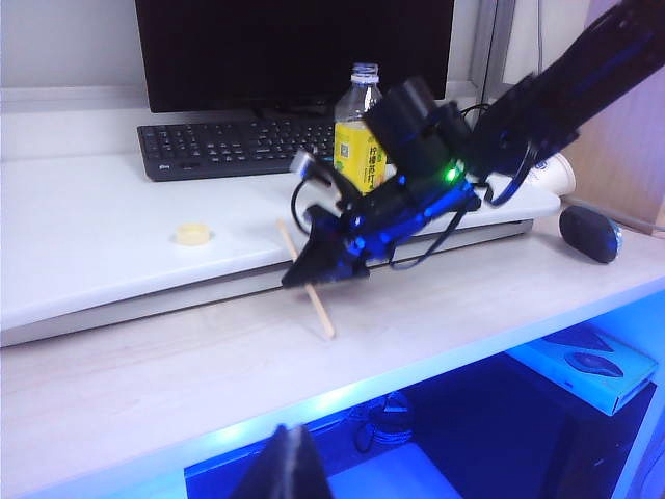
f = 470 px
**Question:** Still short of the stick after the jaws advance 700 millimeters straight ahead? Return a boolean.
**Answer:** False

